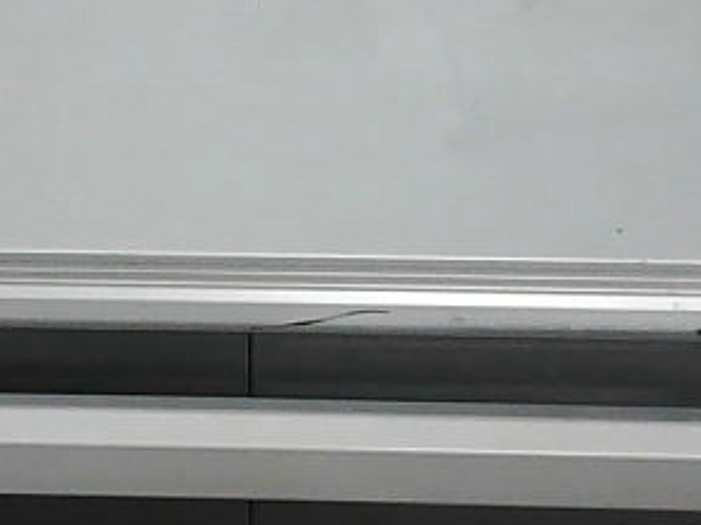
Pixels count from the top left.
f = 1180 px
Looking at this photo, what's the depth of the point at (644, 160)?
About 10.2 in.
please estimate depth for the point at (155, 350)
About 11.3 in.
From the point at (246, 331), how far is the point at (343, 32)?
About 3.0 in.
Depth to the point at (569, 205), please.
About 10.5 in.
Let me know whether the point at (644, 456) is farther from the camera than 20 in. (yes/no)
No.
How much distance separates the camera from the point at (246, 331)?
About 11.0 in.
If I drew a straight line from the point at (569, 205) to the point at (668, 196), how long would it be?
About 0.8 in.
What distance is there between the point at (155, 350) and the point at (644, 456)?
About 4.8 in.
